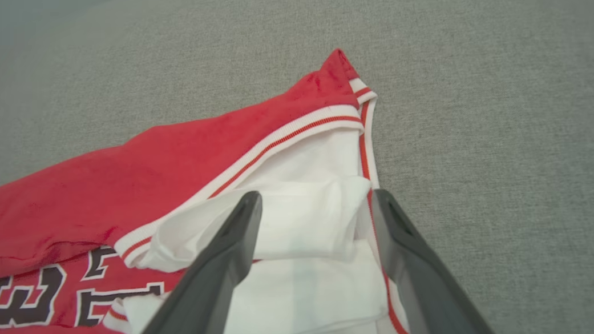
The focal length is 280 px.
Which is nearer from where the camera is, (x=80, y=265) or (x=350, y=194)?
(x=350, y=194)

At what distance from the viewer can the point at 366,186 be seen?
0.479 ft

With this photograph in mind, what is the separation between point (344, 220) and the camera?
0.453 ft

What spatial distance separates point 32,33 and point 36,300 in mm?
399

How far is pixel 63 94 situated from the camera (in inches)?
10.89

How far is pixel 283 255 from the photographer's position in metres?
0.145

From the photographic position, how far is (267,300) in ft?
0.461

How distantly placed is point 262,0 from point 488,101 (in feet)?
0.723

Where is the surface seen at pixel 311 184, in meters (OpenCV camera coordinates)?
(0.008, 0.010, 0.155)

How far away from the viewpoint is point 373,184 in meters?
0.156

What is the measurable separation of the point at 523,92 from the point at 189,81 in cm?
24.1

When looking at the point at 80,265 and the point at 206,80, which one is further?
the point at 206,80

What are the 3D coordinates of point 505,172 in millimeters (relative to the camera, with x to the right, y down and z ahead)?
(114, 3, 149)

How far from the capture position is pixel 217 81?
0.229 meters

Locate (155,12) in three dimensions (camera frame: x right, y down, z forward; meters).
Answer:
(-0.157, -0.172, 0.316)

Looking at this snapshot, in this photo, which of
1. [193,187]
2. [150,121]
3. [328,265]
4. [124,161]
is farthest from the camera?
[150,121]

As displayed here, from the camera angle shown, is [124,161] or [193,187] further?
[124,161]

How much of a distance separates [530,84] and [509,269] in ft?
0.386

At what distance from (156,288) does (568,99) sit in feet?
0.887

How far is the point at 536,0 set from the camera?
20.2 centimetres

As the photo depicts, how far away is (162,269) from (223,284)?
113mm

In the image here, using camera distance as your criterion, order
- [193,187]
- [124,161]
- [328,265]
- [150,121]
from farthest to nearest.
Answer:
1. [150,121]
2. [124,161]
3. [193,187]
4. [328,265]

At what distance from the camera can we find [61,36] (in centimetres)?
35.1
